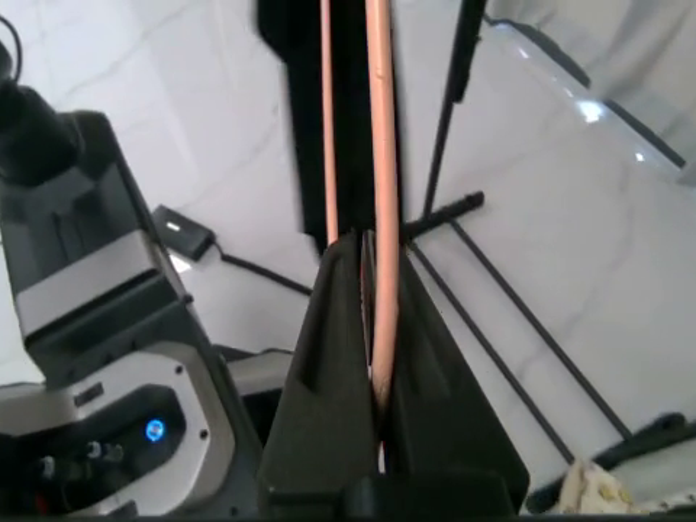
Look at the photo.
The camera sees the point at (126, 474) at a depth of 36.4 cm.
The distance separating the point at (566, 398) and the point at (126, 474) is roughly 103.4 cm.
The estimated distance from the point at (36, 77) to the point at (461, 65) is 167.5 cm.
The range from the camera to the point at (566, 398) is 112.3 cm.
